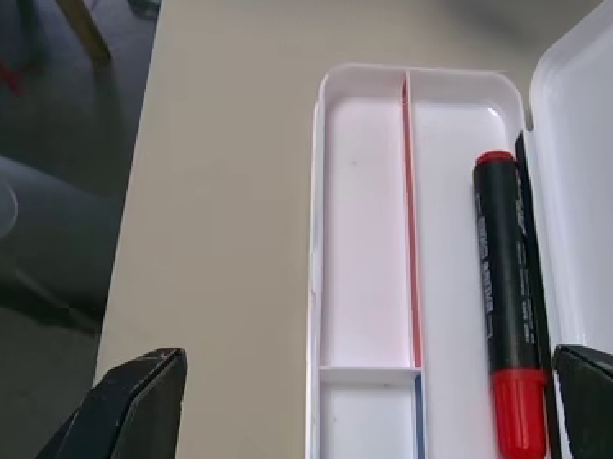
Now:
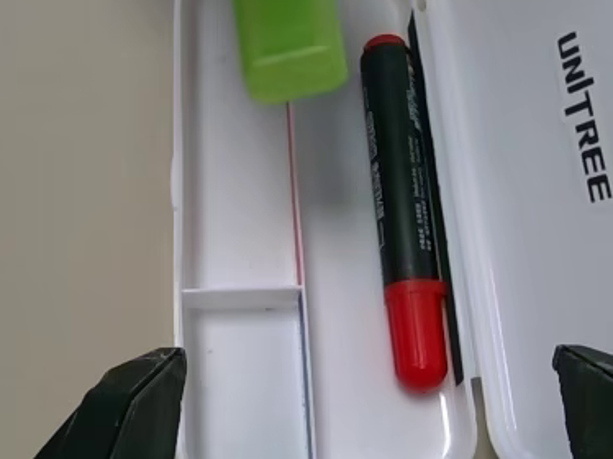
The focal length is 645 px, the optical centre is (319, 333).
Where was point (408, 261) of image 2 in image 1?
[514, 352]
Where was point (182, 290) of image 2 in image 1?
[318, 367]
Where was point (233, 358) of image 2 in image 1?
[356, 427]
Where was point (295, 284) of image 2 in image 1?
[413, 366]
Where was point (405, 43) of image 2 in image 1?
[514, 158]
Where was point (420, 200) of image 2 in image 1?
[526, 298]
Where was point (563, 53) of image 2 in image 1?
out of view
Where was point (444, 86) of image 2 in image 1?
[549, 198]
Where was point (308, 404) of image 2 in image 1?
out of view
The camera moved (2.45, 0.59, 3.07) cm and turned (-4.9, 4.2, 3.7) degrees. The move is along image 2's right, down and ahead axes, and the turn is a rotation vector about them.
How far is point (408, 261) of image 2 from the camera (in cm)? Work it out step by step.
Same point in image 1: (514, 352)
Lens distortion: small
With the camera's turn undone = (514, 352) rotated by (4.9, -4.2, -3.7) degrees = (463, 286)
Disparity in x = 463 - 408 = 55 px
Pixels from centre = 463 - 319 = 144 px
Depth = (focal length × move right - pixels from centre × move ahead) / disparity = (645 × 2.45 - 144 × 3.07) / 55 = (1580.25 - 442.08) / 55 = 1138.17 / 55 = 20.7 cm
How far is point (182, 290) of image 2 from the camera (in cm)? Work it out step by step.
Same point in image 1: (318, 367)
Lens distortion: small
With the camera's turn undone = (318, 367) rotated by (4.9, -4.2, -3.7) degrees = (271, 313)
Disparity in x = 271 - 182 = 89 px
Pixels from centre = 271 - 319 = -48 px
Depth = (focal length × move right - pixels from centre × move ahead) / disparity = (645 × 2.45 - (-48) × 3.07) / 89 = (1580.25 - (-147.36)) / 89 = 1727.61 / 89 = 19.4 cm
